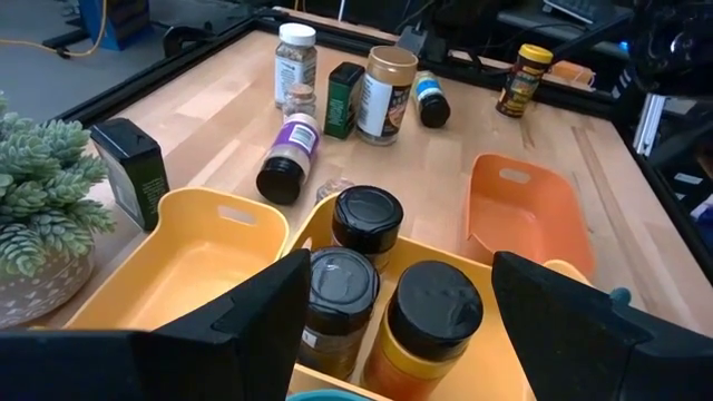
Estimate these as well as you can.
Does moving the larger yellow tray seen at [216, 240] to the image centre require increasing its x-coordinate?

Yes.

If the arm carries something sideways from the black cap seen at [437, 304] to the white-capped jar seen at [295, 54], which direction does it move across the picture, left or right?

Left.

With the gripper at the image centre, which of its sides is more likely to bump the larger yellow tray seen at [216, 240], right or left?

Left.

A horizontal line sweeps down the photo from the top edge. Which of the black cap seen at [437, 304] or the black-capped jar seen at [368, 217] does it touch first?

The black-capped jar.

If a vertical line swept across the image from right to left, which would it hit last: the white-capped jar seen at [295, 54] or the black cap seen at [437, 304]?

The white-capped jar.

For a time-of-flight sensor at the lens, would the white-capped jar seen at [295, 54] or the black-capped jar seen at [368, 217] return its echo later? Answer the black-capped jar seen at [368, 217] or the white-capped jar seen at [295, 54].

The white-capped jar.

